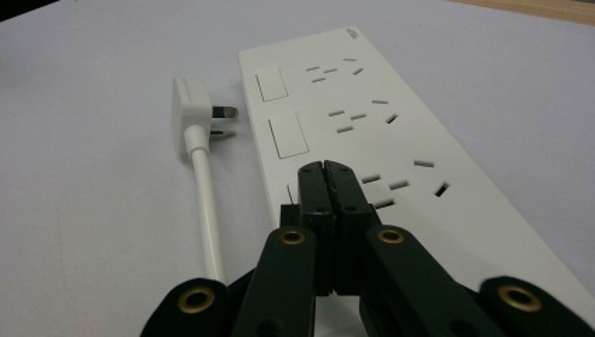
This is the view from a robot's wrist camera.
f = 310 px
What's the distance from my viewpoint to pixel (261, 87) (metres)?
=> 0.173 m.
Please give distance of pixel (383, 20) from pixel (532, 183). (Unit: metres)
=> 0.186 m.
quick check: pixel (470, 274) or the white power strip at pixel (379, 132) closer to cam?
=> Pixel (470, 274).
